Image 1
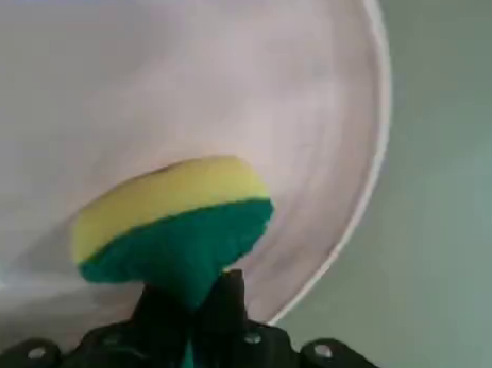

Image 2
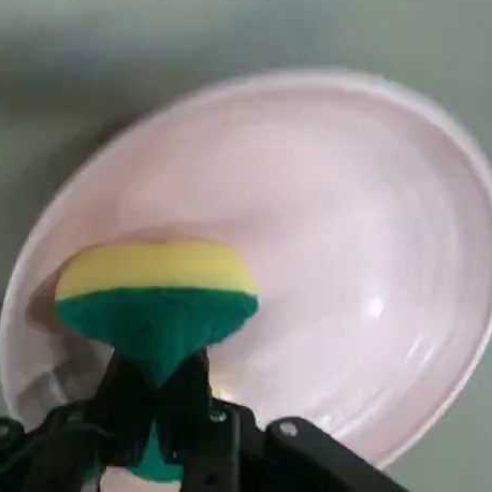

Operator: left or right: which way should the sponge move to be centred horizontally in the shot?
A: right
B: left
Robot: A: right
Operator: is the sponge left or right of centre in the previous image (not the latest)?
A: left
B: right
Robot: A: left
